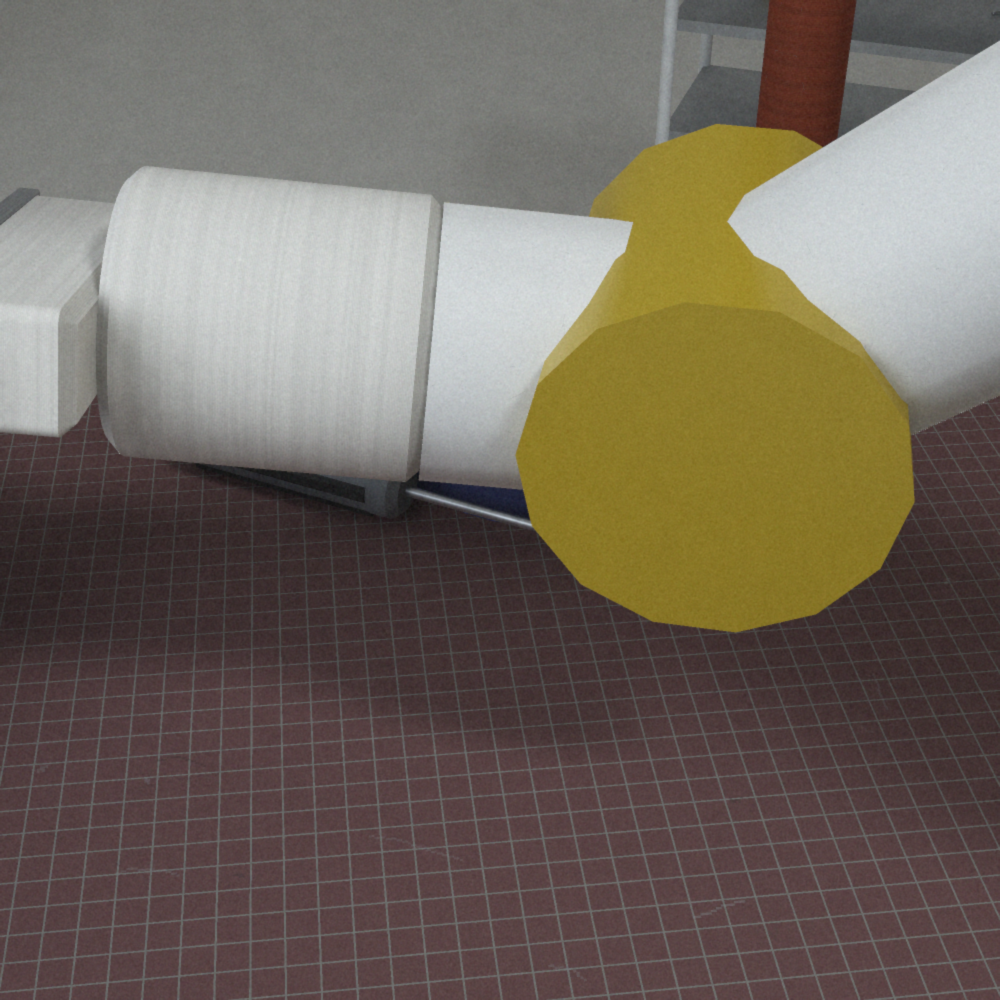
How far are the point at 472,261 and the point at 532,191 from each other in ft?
8.11

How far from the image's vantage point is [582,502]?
1.177ft

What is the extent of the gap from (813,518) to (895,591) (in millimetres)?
153

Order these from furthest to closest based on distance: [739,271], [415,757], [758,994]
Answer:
[415,757], [758,994], [739,271]

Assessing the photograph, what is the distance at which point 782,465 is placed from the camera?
34.4 cm

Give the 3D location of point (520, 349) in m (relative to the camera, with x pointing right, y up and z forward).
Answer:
(0.004, 0.032, 0.351)

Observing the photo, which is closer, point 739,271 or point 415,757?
point 739,271

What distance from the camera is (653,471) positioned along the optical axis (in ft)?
1.15

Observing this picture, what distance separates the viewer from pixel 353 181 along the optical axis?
280.5 centimetres

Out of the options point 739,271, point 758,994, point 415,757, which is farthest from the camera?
point 415,757

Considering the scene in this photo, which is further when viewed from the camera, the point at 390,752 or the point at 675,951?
the point at 390,752

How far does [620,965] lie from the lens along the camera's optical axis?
1.243 feet

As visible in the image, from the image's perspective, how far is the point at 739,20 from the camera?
1.86 metres

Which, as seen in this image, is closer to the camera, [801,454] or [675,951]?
[801,454]

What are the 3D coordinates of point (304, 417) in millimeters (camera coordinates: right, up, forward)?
(-43, 18, 355)

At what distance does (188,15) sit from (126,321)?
3334 mm

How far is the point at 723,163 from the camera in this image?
0.38 meters

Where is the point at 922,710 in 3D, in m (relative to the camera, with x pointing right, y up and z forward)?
(0.117, -0.058, 0.450)

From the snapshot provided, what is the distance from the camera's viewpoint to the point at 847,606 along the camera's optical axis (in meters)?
0.49

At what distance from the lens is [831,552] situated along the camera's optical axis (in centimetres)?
35.5

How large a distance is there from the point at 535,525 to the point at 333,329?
0.06 m

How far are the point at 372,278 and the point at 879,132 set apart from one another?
109 millimetres

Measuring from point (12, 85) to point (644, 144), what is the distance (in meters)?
1.23
